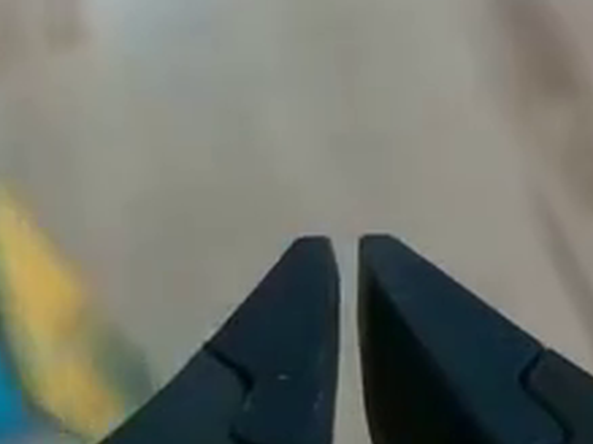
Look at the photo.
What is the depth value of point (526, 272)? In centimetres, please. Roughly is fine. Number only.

18

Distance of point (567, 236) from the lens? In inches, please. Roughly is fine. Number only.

7

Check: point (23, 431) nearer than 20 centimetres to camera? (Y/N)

Y

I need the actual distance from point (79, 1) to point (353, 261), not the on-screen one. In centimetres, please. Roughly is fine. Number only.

10

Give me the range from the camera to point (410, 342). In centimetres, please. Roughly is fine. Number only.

8

